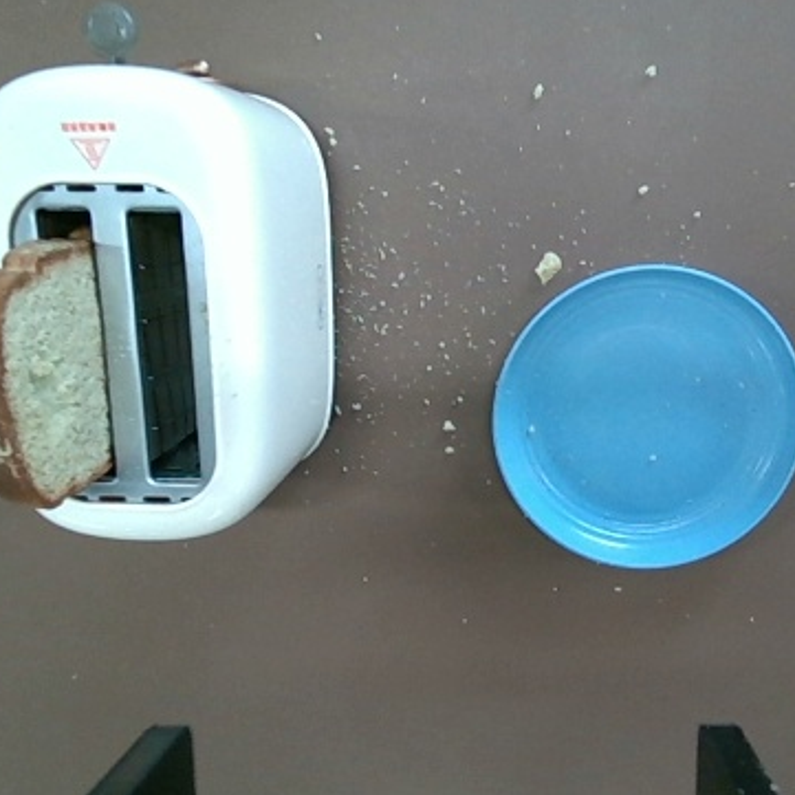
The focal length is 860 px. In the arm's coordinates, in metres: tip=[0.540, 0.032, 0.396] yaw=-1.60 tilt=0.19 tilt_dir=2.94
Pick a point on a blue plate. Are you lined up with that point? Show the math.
Blue plate: at (650, 390)
Going straight down, the gripper lands at: (505, 349)
Offset right in the picture ≈ 0.093 m
Offset up in the picture ≈ -0.026 m
Picture right, in the arm's axes = (cos(yaw), sin(yaw)) = (cos(-1.60), sin(-1.60)) = (-0.029, -1.000)
Picture up, in the arm's axes = (-sin(yaw), cos(yaw)) = (1.000, -0.029)
Move = offset right × picture right + offset up × picture up = 0.093 × (-0.029, -1.000) + (-0.026) × (1.000, -0.029) = (-0.029, -0.092) m
Goal = tip + move = (0.540, 0.032) + (-0.029, -0.092) = (0.511, -0.060) m
Distance to move = √((-0.029)² + (-0.092)²) = 0.096 m
Lined up (within 0.02 m)? 0.096 ≥ 0.02, so no
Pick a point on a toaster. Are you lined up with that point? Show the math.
Toaster: at (194, 181)
Going straight down, the gripper lands at: (505, 349)
Offset right in the picture ≈ -0.130 m
Offset up in the picture ≈ 0.107 m
Picture right, in the arm's axes = (cos(yaw), sin(yaw)) = (cos(-1.60), sin(-1.60)) = (-0.029, -1.000)
Picture up, in the arm's axes = (-sin(yaw), cos(yaw)) = (1.000, -0.029)
Move = offset right × picture right + offset up × picture up = -0.130 × (-0.029, -1.000) + 0.107 × (1.000, -0.029) = (0.111, 0.127) m
Goal = tip + move = (0.540, 0.032) + (0.111, 0.127) = (0.651, 0.159) m
Distance to move = √(0.111² + 0.127²) = 0.169 m
Lined up (within 0.02 m)? 0.169 ≥ 0.02, so no
